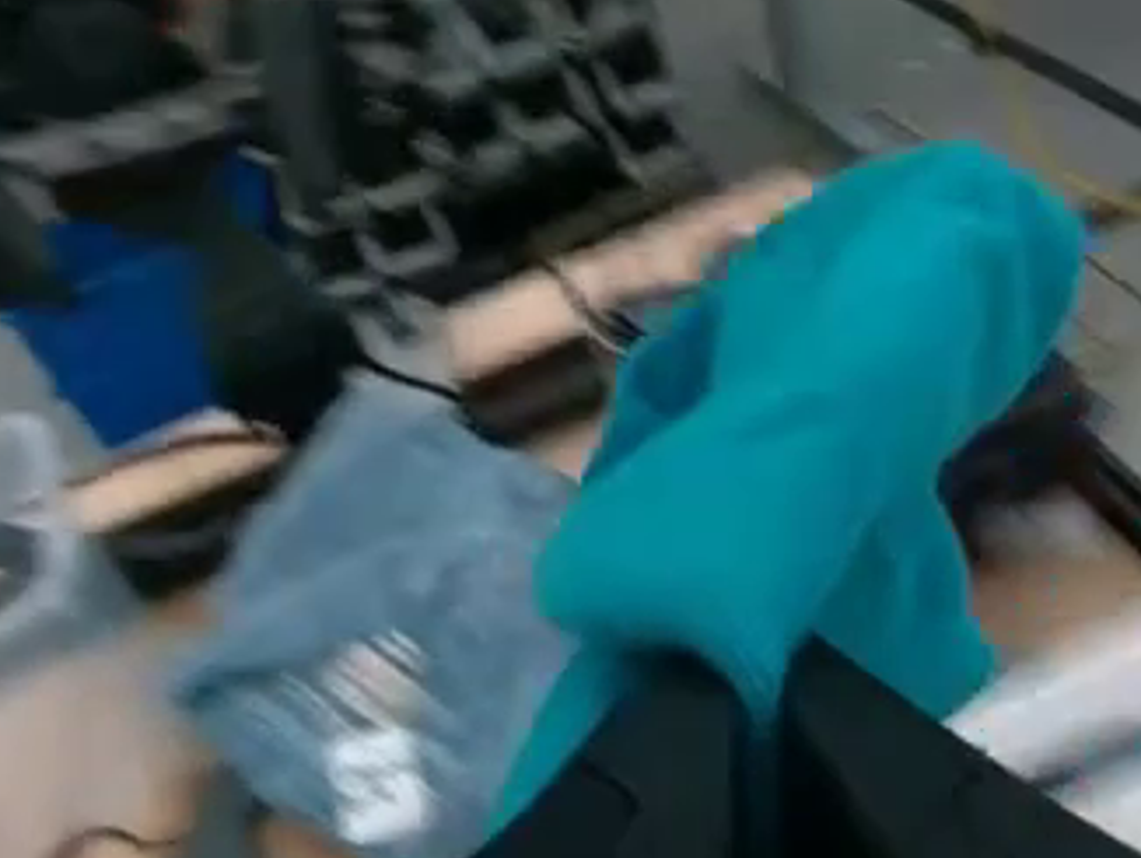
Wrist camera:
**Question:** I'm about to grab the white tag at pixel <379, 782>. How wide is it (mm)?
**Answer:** 39 mm

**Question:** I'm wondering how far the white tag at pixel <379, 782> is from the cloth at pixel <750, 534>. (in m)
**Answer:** 0.438 m

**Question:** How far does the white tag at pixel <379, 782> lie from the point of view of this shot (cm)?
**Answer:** 49.7 cm

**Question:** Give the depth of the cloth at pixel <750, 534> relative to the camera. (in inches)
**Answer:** 3.8 in

